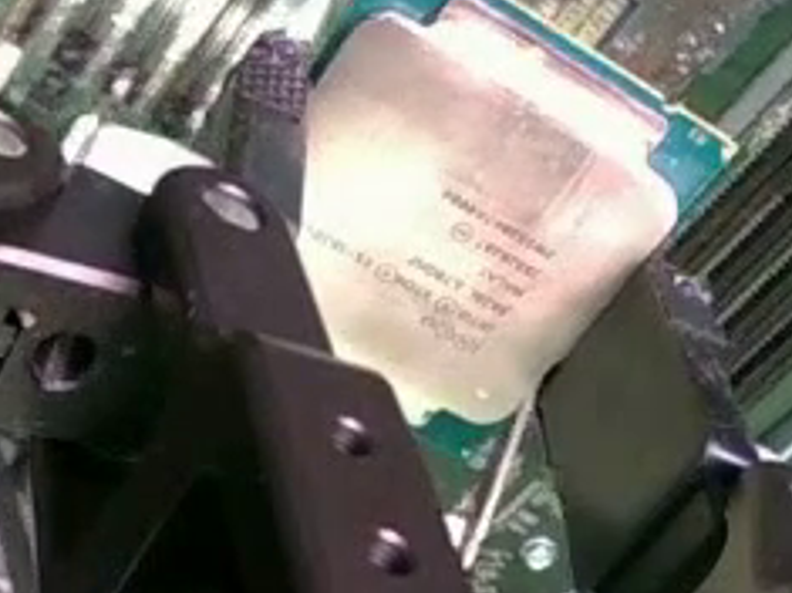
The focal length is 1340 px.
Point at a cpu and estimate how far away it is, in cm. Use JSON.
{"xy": [507, 180], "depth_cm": 14.4}
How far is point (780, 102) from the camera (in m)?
0.24
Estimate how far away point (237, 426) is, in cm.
8.5
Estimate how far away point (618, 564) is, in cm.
13.3
